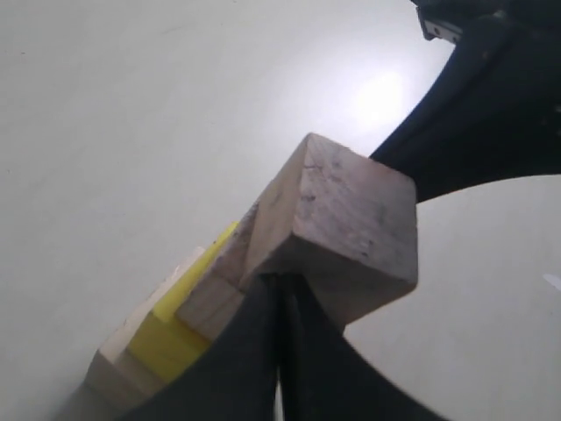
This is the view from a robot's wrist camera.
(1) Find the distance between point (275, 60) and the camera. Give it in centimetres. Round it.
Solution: 52 centimetres.
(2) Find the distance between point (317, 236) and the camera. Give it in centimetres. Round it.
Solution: 11 centimetres.
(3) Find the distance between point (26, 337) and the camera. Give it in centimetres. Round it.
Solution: 27 centimetres.
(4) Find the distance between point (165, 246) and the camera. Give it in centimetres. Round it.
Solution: 34 centimetres.
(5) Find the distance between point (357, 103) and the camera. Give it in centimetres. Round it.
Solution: 55 centimetres.
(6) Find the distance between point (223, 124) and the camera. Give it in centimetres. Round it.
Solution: 43 centimetres.
